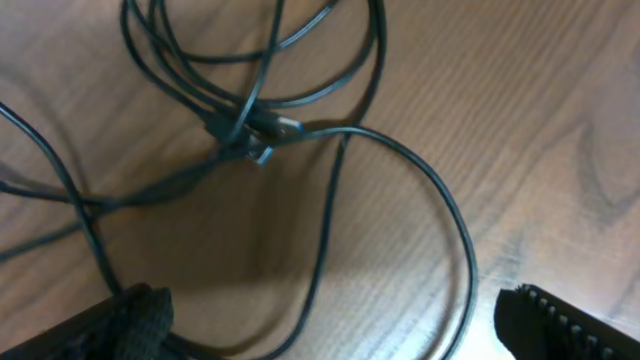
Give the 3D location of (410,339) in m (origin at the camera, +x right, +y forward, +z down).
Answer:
(0.048, 0.192, 0.085)

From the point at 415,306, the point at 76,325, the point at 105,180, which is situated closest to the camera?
the point at 76,325

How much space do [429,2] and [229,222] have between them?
186mm

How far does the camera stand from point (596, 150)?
20.6cm

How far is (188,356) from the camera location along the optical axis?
19.6cm

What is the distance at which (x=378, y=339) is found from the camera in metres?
0.193

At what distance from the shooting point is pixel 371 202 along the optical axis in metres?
0.207

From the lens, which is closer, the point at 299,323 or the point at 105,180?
the point at 299,323

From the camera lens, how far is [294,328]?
19.6 centimetres

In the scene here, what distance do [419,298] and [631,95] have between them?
7.10 inches

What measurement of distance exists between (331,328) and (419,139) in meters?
0.117

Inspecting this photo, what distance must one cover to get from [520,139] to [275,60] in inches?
6.16

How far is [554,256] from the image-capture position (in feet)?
0.644

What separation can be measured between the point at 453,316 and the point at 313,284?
0.078m

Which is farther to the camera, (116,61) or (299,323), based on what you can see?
(116,61)

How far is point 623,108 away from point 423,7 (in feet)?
0.453

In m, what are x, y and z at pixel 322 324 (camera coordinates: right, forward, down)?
(0.001, 0.196, 0.078)

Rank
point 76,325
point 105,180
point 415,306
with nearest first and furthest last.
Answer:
point 76,325 < point 415,306 < point 105,180

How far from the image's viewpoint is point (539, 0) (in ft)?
0.747

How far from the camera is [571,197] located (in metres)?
0.202

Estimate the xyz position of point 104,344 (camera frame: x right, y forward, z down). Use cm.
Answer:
(-4.2, 7.2, 3.2)

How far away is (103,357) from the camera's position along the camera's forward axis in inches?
2.82

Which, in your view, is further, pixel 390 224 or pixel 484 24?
pixel 484 24
